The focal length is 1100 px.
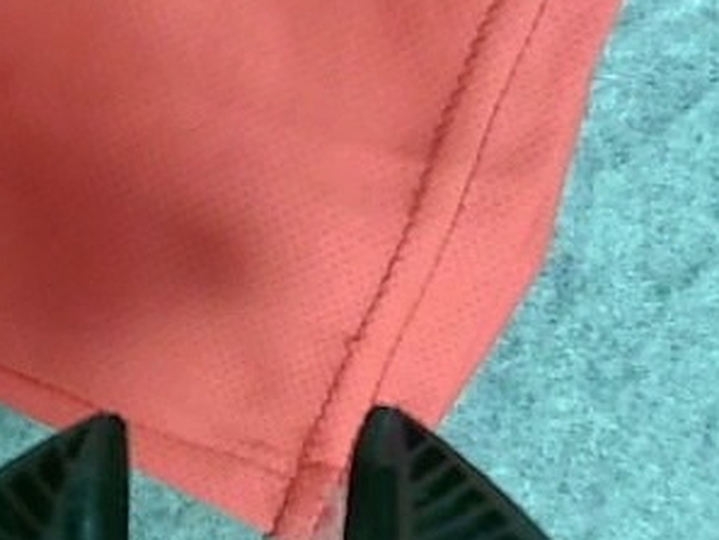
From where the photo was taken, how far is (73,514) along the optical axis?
4.28 inches

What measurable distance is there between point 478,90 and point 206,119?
0.04m

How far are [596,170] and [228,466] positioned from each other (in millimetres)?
78

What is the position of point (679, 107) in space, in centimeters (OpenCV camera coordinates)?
(5.3, -2.7, 19.1)

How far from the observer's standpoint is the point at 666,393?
190 millimetres

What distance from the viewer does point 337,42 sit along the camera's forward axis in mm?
169

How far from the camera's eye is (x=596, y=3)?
0.18 metres

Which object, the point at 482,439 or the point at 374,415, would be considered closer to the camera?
the point at 374,415

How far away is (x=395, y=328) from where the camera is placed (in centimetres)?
16.8

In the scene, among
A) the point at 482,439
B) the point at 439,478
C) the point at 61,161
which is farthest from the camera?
the point at 482,439

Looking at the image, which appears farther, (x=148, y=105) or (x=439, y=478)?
(x=148, y=105)

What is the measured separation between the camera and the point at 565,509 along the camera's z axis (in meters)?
0.19

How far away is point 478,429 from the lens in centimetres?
18.4

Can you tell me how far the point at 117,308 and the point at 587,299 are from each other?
78mm

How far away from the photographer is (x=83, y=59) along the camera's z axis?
162 mm

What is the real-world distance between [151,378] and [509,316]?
0.190 ft

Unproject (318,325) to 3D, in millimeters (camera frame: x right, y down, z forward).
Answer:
(-6, 8, 167)

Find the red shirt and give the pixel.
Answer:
(76, 52)
